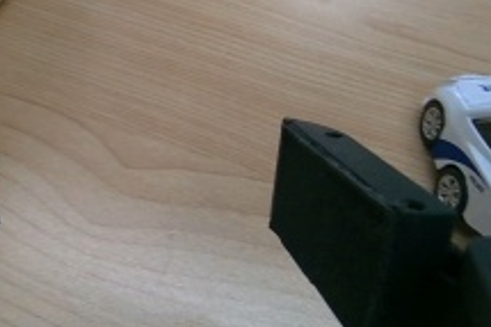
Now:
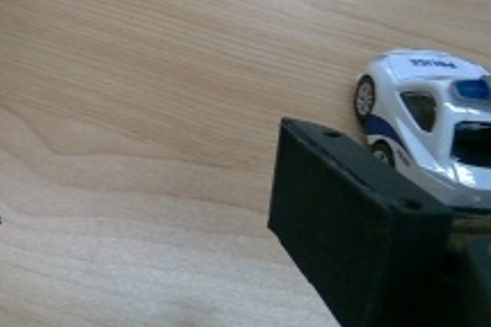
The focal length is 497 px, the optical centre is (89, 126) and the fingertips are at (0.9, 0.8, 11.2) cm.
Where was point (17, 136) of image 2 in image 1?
[87, 148]
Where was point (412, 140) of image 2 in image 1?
[486, 167]
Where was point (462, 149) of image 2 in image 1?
out of view
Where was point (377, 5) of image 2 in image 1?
[441, 29]
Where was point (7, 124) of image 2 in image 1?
[78, 137]
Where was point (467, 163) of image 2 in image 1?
out of view
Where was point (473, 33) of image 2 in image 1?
out of view
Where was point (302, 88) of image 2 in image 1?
[367, 110]
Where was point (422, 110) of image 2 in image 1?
out of view
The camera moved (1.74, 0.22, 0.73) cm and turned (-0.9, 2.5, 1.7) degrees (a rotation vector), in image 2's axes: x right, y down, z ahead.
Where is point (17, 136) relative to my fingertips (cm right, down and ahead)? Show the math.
In image 1: (87, 148)
Lens distortion: small
Without the rotation = (87, 148) rotated by (0.9, -2.5, -1.7) degrees = (66, 141)
Parallax in x = 66 − 17 = 49 px
Pixels from centre = 66 − 89 = -23 px
Depth = (focal length × move right − pixels from centre × move ahead) / parallax = (497 × 1.74 − (-23) × 0.73) / 49 = (864.78 − (-16.79)) / 49 = 881.57 / 49 = 18.0 cm
Right of the camera = (x − centre x) × depth / focal length = (17 − 89) × 18.0 / 497 = -2.6 cm
Down from the camera = (y − centre y) × depth / focal length = (136 − 126) × 18.0 / 497 = 0.4 cm
From the fingertips = (right, down, depth) − fingertips = (-2.6, 0.4, 18.0) − (0.9, 0.8, 11.2) = (-3.5, -0.4, 6.8) cm
If I closed now, would that point be between the fingertips? no
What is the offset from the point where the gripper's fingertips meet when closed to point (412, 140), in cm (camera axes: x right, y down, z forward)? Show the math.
In image 1: (486, 167)
Lens distortion: small
Without the rotation = (486, 167) rotated by (0.9, -2.5, -1.7) degrees = (452, 147)
Parallax in x = 452 − 412 = 40 px
Pixels from centre = 452 − 89 = 363 px
Depth = (focal length × move right − pixels from centre × move ahead) / parallax = (497 × 1.74 − 363 × 0.73) / 40 = (864.78 − 264.99) / 40 = 599.79 / 40 = 15.0 cm
Right of the camera = (x − centre x) × depth / focal length = (412 − 89) × 15.0 / 497 = 9.7 cm
Down from the camera = (y − centre y) × depth / focal length = (140 − 126) × 15.0 / 497 = 0.4 cm
From the fingertips = (right, down, depth) − fingertips = (9.7, 0.4, 15.0) − (0.9, 0.8, 11.2) = (8.8, -0.4, 3.8) cm
If I closed now, would that point be between the fingertips? no
